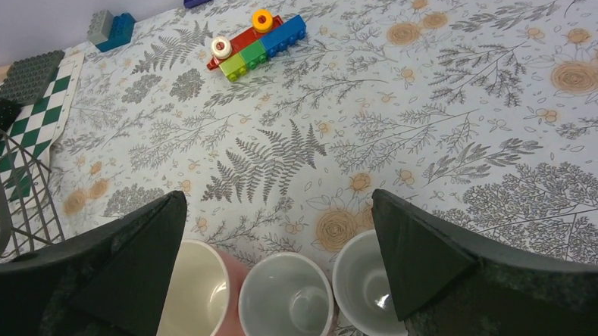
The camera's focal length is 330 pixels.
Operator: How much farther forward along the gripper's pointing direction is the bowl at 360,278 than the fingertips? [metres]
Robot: The axial distance from the jaws to the bowl at 360,278 is 0.016 metres.
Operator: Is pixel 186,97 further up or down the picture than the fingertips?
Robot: Pixel 186,97 is further up in the picture.
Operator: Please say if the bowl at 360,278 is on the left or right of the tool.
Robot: With the gripper as reference, the bowl at 360,278 sits to the right.
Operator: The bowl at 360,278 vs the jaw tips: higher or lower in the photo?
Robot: The bowl at 360,278 is lower in the photo.
